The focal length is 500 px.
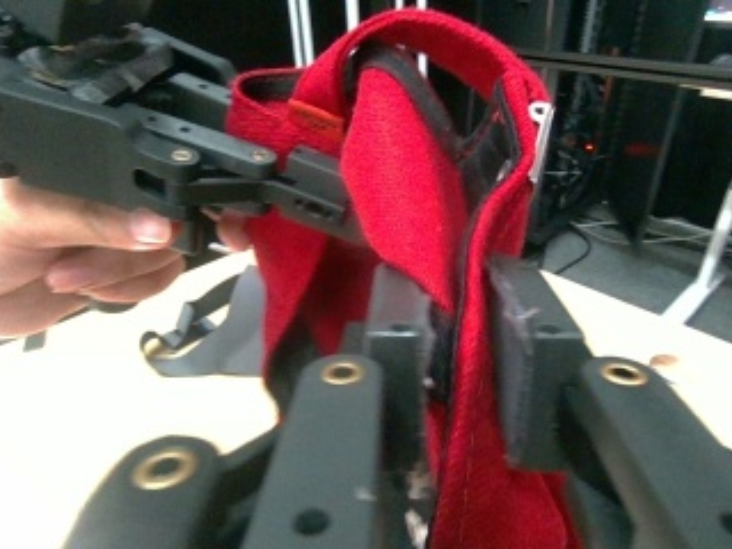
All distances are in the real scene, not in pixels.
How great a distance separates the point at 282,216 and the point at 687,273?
2008mm

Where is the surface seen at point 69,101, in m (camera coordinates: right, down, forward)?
(-0.079, -0.046, 0.139)

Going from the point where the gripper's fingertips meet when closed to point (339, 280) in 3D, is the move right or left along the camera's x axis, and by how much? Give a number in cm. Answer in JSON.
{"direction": "left", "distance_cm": 2.6}

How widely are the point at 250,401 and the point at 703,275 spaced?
65.92 inches

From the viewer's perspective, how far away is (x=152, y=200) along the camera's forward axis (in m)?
0.14

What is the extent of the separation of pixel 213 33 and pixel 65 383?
3.381ft

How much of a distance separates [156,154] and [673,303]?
1.83m

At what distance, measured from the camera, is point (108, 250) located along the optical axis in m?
0.18

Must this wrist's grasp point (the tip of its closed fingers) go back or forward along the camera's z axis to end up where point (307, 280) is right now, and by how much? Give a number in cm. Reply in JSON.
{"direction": "forward", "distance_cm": 6.1}

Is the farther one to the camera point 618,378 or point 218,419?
point 218,419

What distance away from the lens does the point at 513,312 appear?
0.263 ft

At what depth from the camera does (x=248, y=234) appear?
0.574 ft

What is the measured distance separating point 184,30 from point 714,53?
4.754ft

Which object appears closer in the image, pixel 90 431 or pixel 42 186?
pixel 42 186

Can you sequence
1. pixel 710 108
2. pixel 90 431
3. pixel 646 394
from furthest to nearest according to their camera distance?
pixel 710 108, pixel 90 431, pixel 646 394

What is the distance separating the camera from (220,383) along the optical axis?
503mm

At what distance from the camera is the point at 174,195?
0.462 ft

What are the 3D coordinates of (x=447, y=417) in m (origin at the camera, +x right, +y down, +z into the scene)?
(0.014, 0.025, 0.086)

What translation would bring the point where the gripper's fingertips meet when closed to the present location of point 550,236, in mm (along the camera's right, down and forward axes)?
(722, -158, 1830)

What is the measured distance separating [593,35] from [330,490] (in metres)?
2.30

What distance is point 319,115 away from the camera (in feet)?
0.51

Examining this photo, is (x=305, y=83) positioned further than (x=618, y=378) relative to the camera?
Yes

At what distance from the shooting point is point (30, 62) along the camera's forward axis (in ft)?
0.48

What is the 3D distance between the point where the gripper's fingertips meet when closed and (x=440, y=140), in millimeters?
44

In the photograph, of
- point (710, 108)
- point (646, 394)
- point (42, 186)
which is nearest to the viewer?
point (646, 394)

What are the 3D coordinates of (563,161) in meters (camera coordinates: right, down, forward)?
(0.796, -0.455, 1.937)

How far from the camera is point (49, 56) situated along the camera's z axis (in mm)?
149
